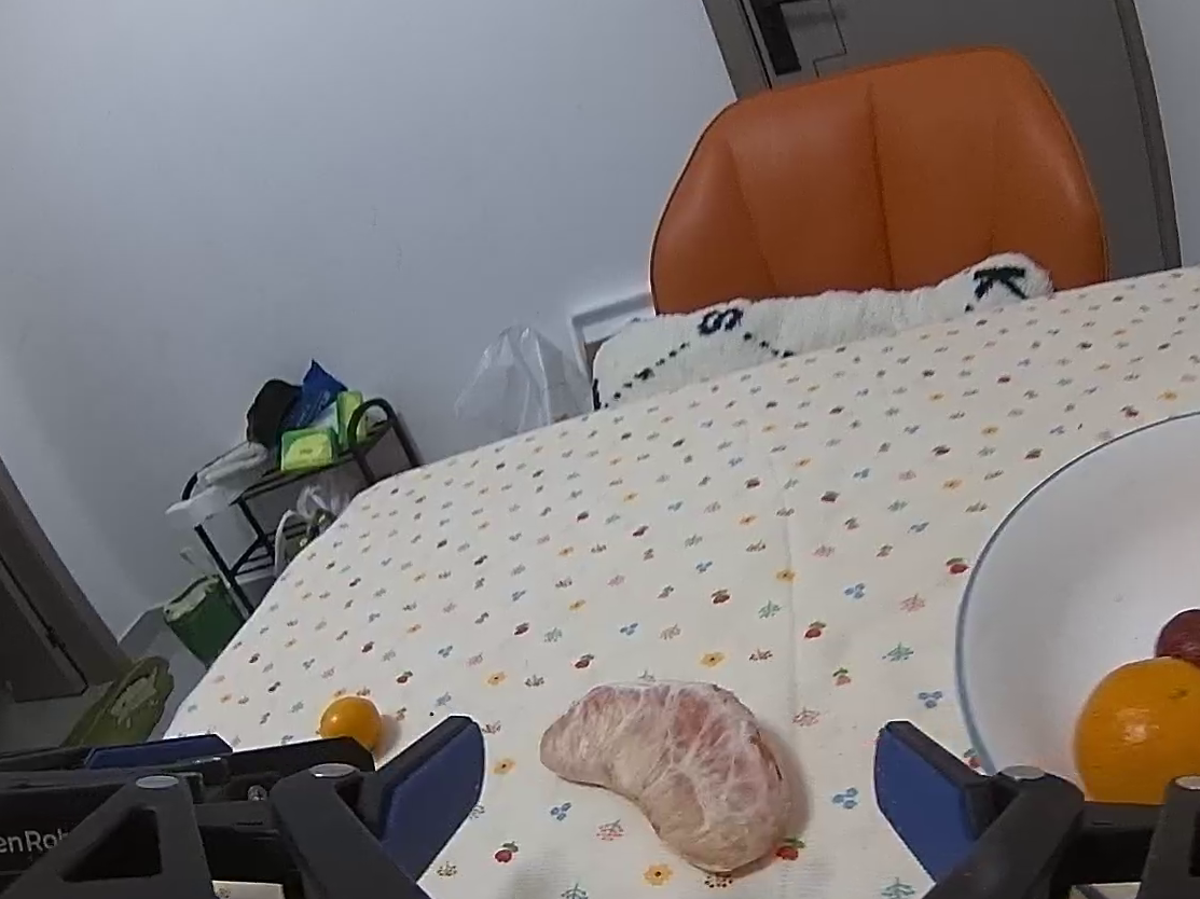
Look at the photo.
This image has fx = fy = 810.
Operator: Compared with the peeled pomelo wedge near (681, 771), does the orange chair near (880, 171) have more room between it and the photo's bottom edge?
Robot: yes
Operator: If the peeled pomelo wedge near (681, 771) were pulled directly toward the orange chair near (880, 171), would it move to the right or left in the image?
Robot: right
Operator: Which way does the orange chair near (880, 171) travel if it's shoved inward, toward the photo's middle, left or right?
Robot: left
